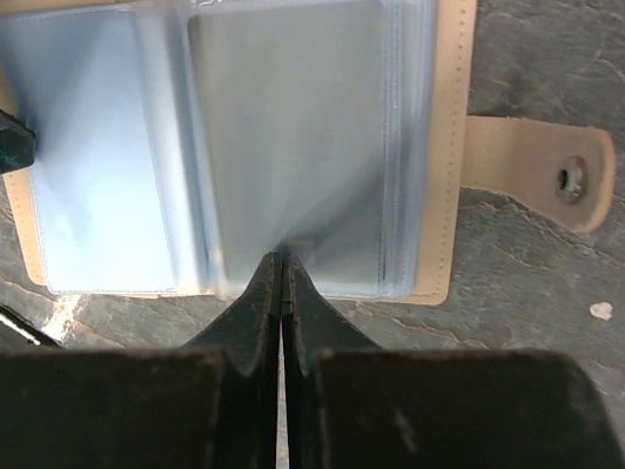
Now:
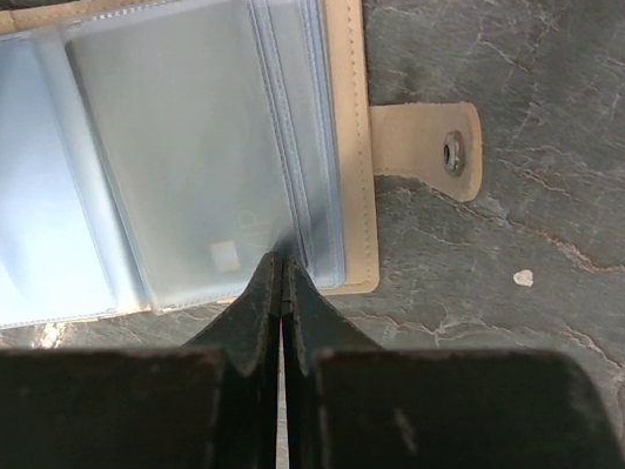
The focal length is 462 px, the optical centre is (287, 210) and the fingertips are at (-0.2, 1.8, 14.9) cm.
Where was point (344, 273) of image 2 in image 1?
[413, 283]
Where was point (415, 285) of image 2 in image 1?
[483, 303]
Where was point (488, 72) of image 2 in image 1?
[601, 92]
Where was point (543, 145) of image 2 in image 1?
out of view
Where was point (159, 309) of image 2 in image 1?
[225, 294]
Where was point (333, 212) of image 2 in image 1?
[412, 221]
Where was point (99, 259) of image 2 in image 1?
[166, 238]
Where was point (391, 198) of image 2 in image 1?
[473, 212]
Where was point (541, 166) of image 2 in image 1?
out of view
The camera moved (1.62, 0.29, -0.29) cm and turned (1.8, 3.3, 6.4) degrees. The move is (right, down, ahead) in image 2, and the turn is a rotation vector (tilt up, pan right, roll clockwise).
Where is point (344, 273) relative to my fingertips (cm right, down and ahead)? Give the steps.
Same point in image 1: (413, 283)
Lens distortion: small
Corrected for the turn = (413, 283) rotated by (-1.8, -3.3, -6.4) degrees = (393, 284)
Shift in x = 393 - 344 = 49 px
Pixels from centre = 393 - 287 = 106 px
Depth = (focal length * move right - pixels from centre * move ahead) / shift = (462 * 1.62 - 106 * (-0.29)) / 49 = (748.44 - (-30.74)) / 49 = 779.18 / 49 = 15.9 cm
Right of the camera = (x - centre x) * depth / focal length = (344 - 287) * 15.9 / 462 = 2.0 cm
Down from the camera = (y - centre y) * depth / focal length = (273 - 210) * 15.9 / 462 = 2.2 cm
From the fingertips = (right, down, depth) - fingertips = (2.0, 2.2, 15.9) - (-0.2, 1.8, 14.9) = (2.2, 0.4, 1.0) cm
Between the fingers? maybe
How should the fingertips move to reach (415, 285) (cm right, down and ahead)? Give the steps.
Same point in image 1: (483, 303)
Lens distortion: small
Corrected for the turn = (483, 303) rotated by (-1.8, -3.3, -6.4) degrees = (463, 295)
Shift in x = 463 - 415 = 48 px
Pixels from centre = 463 - 287 = 176 px
Depth = (focal length * move right - pixels from centre * move ahead) / shift = (462 * 1.62 - 176 * (-0.29)) / 48 = (748.44 - (-51.04)) / 48 = 799.48 / 48 = 16.7 cm
Right of the camera = (x - centre x) * depth / focal length = (415 - 287) * 16.7 / 462 = 4.6 cm
Down from the camera = (y - centre y) * depth / focal length = (285 - 210) * 16.7 / 462 = 2.7 cm
From the fingertips = (right, down, depth) - fingertips = (4.6, 2.7, 16.7) - (-0.2, 1.8, 14.9) = (4.8, 0.9, 1.8) cm
Between the fingers? no
